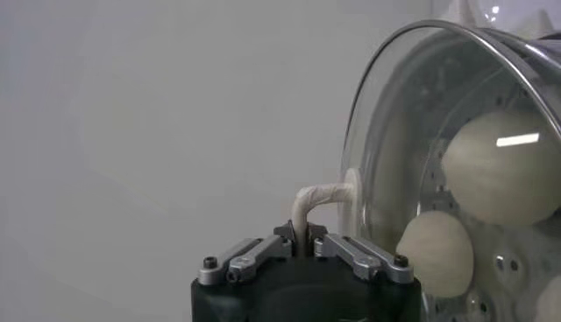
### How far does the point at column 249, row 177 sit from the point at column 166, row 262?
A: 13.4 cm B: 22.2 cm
B

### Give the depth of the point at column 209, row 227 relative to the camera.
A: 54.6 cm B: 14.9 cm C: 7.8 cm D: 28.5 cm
A

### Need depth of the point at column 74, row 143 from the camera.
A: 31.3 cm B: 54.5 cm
B

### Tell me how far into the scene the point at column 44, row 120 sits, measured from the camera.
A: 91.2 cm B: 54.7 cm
B

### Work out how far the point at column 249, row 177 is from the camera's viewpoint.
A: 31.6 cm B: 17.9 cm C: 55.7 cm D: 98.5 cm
C

